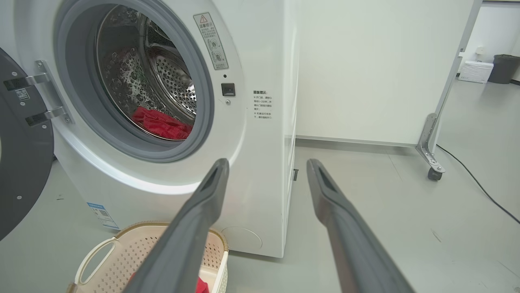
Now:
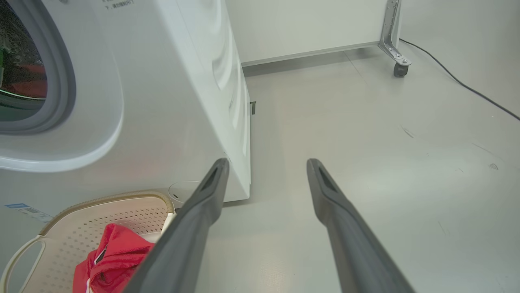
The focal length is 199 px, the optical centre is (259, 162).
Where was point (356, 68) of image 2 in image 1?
[392, 163]
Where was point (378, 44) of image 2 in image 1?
[415, 146]
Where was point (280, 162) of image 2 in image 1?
[313, 231]
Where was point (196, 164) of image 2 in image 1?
[254, 217]
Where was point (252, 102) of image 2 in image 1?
[295, 169]
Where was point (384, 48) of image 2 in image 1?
[421, 152]
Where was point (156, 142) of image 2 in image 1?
[235, 194]
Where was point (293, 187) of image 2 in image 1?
[322, 258]
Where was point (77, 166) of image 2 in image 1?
[168, 193]
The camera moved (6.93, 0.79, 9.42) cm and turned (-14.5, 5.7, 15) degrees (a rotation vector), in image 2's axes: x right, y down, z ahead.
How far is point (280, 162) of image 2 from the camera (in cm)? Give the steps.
In image 1: (313, 231)
Lens distortion: small
With the camera's turn undone = (313, 231) rotated by (14.5, -5.7, -15) degrees = (299, 165)
Parallax in x = 299 - 280 = 19 px
Pixels from centre = 299 - 259 = 40 px
Depth = (focal length * move right - pixels from centre * move ahead) / parallax = (199 * 6.93 - 40 * 9.42) / 19 = (1379.07 - 376.8) / 19 = 1002.27 / 19 = 52.8 cm
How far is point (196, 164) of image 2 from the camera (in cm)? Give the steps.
In image 1: (254, 217)
Lens distortion: small
With the camera's turn undone = (254, 217) rotated by (14.5, -5.7, -15) degrees = (242, 168)
Parallax in x = 242 - 196 = 46 px
Pixels from centre = 242 - 259 = -17 px
Depth = (focal length * move right - pixels from centre * move ahead) / parallax = (199 * 6.93 - (-17) * 9.42) / 46 = (1379.07 - (-160.14)) / 46 = 1539.21 / 46 = 33.5 cm
